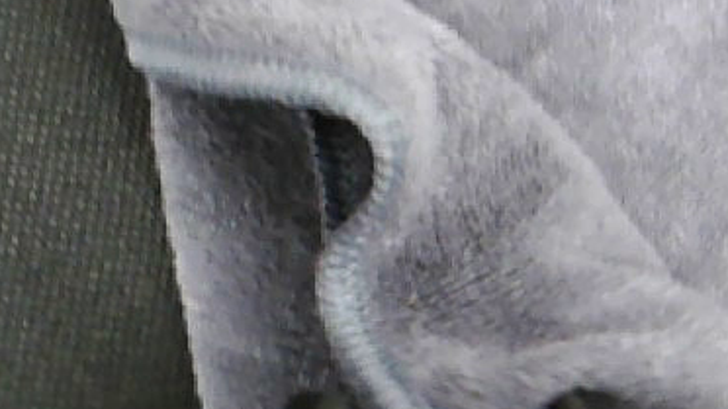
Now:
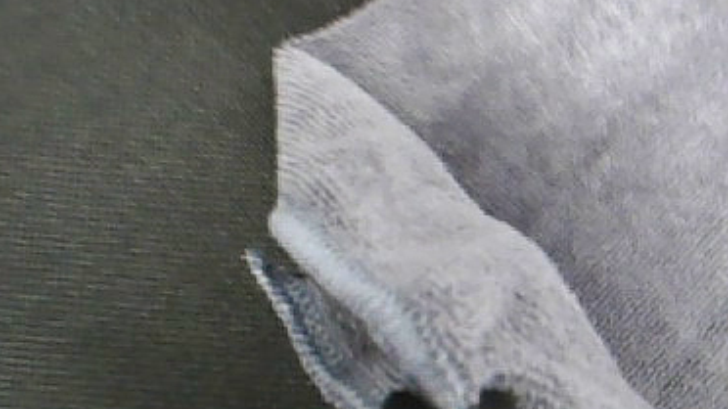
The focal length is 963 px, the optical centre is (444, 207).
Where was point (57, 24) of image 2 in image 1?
out of view
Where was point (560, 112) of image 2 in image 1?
out of view
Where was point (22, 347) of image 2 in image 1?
out of view
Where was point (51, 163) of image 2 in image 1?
out of view
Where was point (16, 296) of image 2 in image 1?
out of view
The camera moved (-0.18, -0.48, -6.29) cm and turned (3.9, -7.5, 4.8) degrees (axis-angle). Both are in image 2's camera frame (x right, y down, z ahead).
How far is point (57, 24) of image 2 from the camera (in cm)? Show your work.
In image 1: out of view, so can't triangulate
Depth by eye ~ 23.5 cm
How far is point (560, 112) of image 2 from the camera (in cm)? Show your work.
In image 1: out of view, so can't triangulate
Depth by eye ~ 22.8 cm
